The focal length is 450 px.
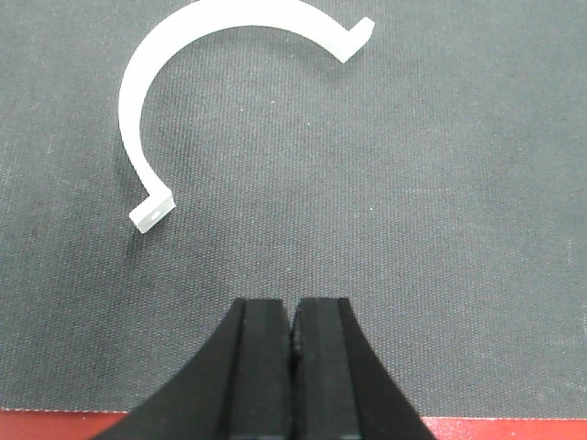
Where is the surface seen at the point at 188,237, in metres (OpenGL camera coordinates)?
(-0.056, -0.023, -0.267)

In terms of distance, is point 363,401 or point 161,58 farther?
point 161,58

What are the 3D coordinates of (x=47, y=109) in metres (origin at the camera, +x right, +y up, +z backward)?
(-0.144, 0.055, -0.278)

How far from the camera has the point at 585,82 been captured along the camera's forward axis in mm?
338

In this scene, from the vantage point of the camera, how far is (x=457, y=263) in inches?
11.18

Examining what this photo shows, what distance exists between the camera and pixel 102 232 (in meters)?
0.26

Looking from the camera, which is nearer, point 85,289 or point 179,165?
point 85,289

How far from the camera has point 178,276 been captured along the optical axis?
0.26 metres

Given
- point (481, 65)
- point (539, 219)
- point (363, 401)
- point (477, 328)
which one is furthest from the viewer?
point (481, 65)

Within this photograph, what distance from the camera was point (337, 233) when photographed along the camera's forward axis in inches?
11.01

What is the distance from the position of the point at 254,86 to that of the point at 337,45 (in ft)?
0.21

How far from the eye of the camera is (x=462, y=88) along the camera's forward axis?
0.32 meters

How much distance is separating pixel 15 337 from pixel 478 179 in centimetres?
29.1

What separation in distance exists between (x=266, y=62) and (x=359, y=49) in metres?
0.07

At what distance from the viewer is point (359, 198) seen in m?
0.29

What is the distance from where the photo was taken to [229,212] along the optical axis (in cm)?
27.5

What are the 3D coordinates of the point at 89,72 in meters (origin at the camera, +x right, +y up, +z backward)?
(-0.122, 0.080, -0.289)

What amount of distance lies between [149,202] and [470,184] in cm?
20.5

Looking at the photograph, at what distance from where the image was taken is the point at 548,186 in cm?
30.9

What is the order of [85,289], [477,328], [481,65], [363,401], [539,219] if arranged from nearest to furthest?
1. [363,401]
2. [85,289]
3. [477,328]
4. [539,219]
5. [481,65]

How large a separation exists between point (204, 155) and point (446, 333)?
0.596 feet

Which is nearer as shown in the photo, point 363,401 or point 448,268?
point 363,401

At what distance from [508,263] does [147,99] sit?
25.1cm
